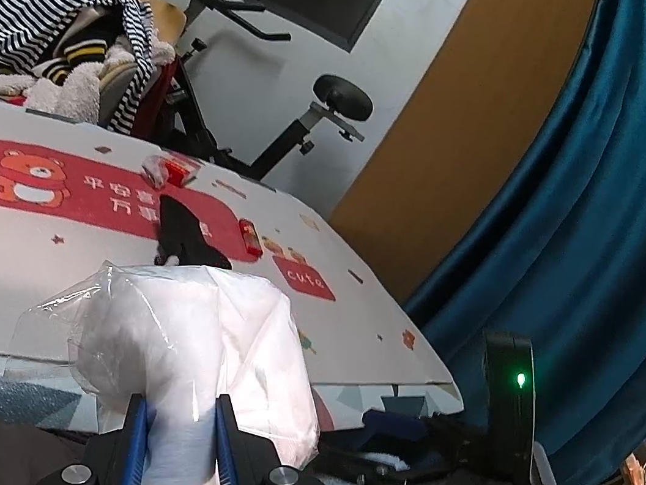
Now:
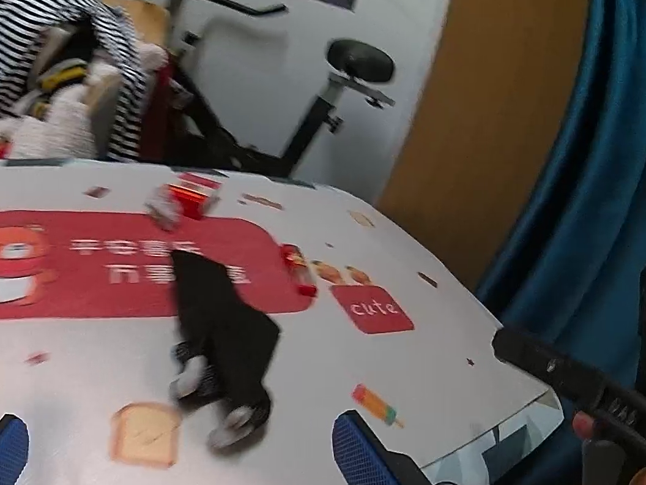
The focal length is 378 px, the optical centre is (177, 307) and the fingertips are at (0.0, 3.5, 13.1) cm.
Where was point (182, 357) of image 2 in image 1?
[162, 262]
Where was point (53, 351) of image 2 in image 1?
[68, 239]
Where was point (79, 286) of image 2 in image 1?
[88, 206]
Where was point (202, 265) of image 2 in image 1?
[184, 210]
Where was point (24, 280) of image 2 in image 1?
[46, 192]
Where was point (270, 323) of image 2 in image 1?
[226, 260]
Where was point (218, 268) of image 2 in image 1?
[194, 217]
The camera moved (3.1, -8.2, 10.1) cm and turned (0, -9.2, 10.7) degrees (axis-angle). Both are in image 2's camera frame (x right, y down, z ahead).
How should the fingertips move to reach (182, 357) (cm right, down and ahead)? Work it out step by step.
In image 1: (162, 262)
Lens distortion: small
Without the rotation = (162, 262) rotated by (0, 9.2, -10.7) degrees = (214, 260)
Shift in y = 260 - 357 = -97 px
Pixels from centre = 260 - 307 = -47 px
Depth = (focal length * move down - pixels from centre * move ahead) / shift = (378 * (-8.2) - (-47) * 10.1) / (-97) = (-3099.6 - (-474.7)) / (-97) = -2624.9 / (-97) = 27.1 cm
Right of the camera = (x - centre x) * depth / focal length = (182 - 177) * 27.1 / 378 = 0.4 cm
Down from the camera = (y - centre y) * depth / focal length = (357 - 307) * 27.1 / 378 = 3.6 cm
From the fingertips = (right, down, depth) - fingertips = (0.4, 3.6, 27.1) - (0.0, 3.5, 13.1) = (0.4, 0.1, 14.0) cm
Would the fingertips close on that exact spot? no
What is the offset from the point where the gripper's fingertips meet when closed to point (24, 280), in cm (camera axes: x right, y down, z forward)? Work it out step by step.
In image 1: (46, 192)
Lens distortion: too large to triangulate
Depth ≈ 31.2 cm
Right of the camera ≈ -13.5 cm
Down from the camera ≈ -2.3 cm
From the fingertips = (right, down, depth) - fingertips = (-13.5, -2.3, 31.2) - (0.0, 3.5, 13.1) = (-13.5, -5.8, 18.1) cm
Would the fingertips close on that exact spot? no
